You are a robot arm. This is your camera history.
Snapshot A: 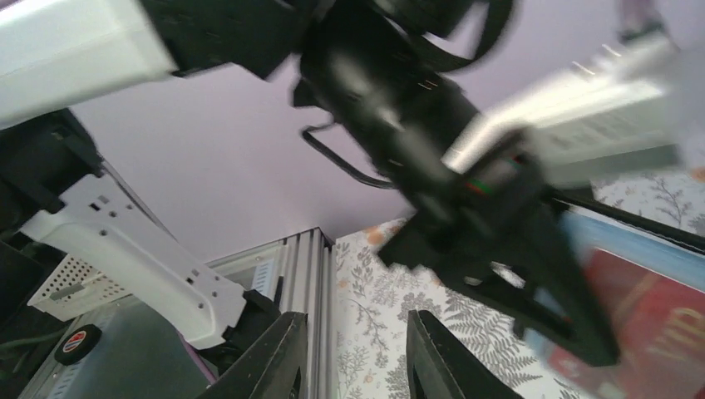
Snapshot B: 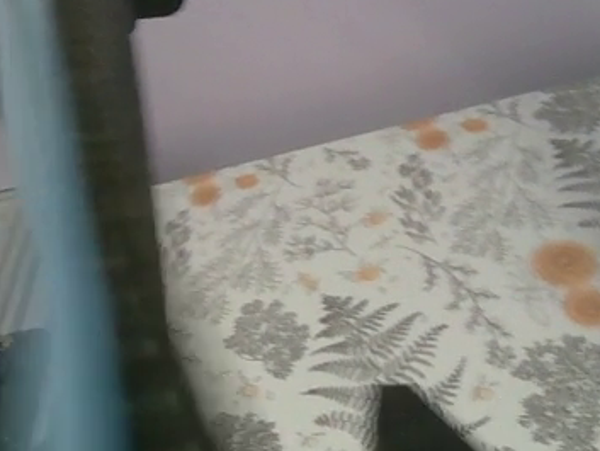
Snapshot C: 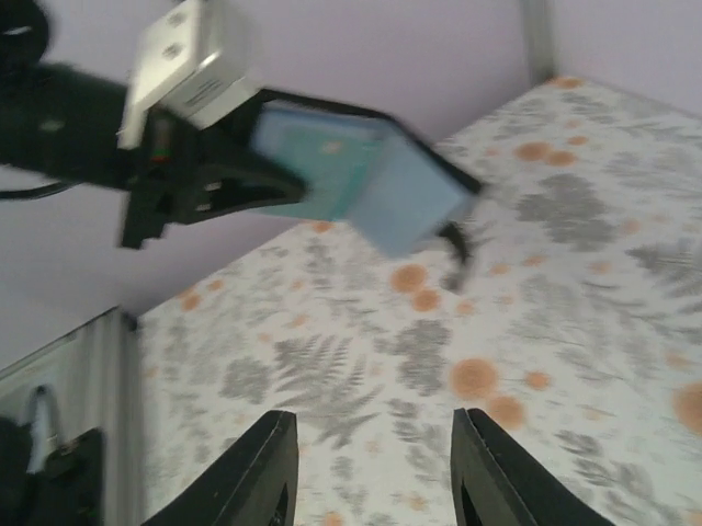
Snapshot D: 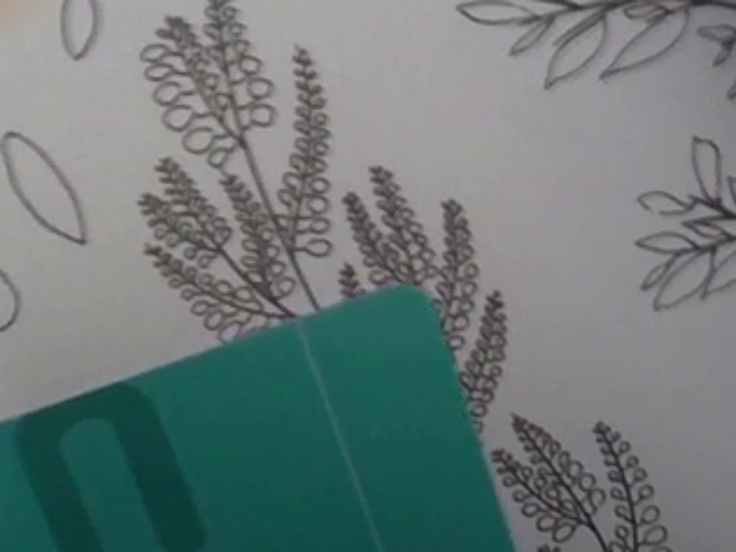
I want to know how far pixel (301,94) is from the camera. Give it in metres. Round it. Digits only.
0.09
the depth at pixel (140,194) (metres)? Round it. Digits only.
0.09
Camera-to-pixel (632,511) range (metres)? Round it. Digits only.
0.10
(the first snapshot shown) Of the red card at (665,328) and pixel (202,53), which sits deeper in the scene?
pixel (202,53)
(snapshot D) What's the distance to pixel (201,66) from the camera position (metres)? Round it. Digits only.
0.09
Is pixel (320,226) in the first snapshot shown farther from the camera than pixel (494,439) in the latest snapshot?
yep
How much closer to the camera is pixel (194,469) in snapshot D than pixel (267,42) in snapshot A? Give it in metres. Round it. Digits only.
0.07
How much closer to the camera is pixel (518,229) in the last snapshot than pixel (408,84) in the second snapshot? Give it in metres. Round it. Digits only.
0.59
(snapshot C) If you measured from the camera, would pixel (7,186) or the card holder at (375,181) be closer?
card holder at (375,181)
